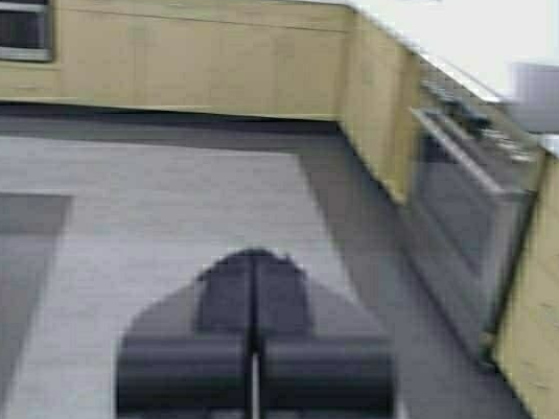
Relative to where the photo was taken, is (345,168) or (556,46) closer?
(556,46)

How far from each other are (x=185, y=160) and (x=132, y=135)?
399mm

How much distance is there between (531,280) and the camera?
180.5 cm

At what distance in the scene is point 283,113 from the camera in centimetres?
366.3

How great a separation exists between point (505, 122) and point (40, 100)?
8.030ft

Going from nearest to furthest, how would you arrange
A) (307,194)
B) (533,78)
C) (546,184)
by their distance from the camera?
(546,184), (533,78), (307,194)

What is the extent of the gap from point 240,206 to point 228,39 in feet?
3.339

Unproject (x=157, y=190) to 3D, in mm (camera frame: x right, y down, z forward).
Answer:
(-516, -79, 2924)

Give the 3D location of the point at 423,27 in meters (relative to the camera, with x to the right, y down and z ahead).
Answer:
(0.586, -0.740, 2.881)

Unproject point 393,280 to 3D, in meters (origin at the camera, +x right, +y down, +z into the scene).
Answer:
(0.401, 0.251, 2.449)

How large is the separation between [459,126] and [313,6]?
5.031ft

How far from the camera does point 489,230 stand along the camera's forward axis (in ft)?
6.429

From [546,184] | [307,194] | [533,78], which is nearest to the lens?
[546,184]

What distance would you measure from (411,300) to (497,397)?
497 mm

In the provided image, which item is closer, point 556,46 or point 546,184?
point 546,184

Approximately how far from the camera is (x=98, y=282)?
225.7 centimetres

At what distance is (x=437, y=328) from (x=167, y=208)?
1182mm

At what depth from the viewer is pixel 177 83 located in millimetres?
3525

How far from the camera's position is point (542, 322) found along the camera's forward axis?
1751 mm

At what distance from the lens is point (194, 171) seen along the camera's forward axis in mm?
3141

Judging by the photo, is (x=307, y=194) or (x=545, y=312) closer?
(x=545, y=312)

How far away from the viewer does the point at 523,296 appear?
183.9cm

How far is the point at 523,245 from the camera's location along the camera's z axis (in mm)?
1833
